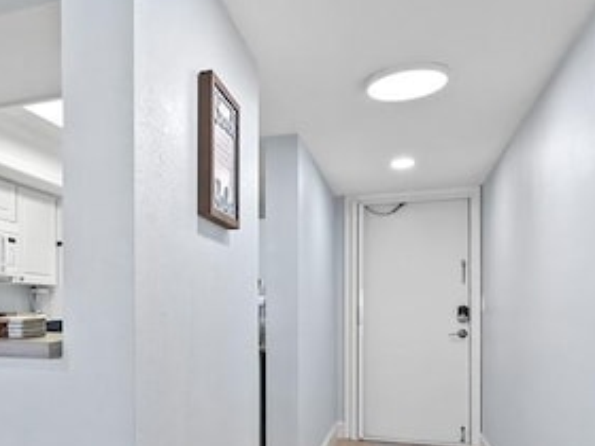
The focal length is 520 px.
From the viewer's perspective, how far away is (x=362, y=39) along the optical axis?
2.09 metres

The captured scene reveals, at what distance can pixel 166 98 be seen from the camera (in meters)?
1.30

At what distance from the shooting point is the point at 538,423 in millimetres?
2448

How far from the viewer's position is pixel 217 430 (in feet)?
4.95

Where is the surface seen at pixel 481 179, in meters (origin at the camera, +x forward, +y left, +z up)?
(4.16, -1.29, 0.26)

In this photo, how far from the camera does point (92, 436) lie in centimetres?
103

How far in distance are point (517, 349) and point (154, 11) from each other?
252cm

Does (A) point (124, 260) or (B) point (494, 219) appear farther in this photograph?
(B) point (494, 219)

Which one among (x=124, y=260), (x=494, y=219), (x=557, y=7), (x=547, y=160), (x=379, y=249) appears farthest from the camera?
(x=379, y=249)

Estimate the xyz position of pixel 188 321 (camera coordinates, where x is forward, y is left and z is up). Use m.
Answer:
(1.33, 0.30, -0.27)

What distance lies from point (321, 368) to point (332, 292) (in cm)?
83

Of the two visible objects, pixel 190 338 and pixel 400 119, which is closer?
pixel 190 338

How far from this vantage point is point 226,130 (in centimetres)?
170

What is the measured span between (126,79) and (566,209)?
1.70 m

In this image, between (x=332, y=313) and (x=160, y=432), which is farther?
(x=332, y=313)

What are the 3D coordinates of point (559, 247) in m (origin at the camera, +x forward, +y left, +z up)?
(2.21, -0.99, -0.13)

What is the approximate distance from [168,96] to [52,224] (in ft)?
10.7

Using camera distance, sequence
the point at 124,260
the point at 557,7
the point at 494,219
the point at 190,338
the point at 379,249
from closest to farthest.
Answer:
the point at 124,260 → the point at 190,338 → the point at 557,7 → the point at 494,219 → the point at 379,249

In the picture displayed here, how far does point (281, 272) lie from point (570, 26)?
1.64 metres

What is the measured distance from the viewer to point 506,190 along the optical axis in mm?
3331

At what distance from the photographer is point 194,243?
1.42m

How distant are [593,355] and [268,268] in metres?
1.63

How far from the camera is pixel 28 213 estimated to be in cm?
379
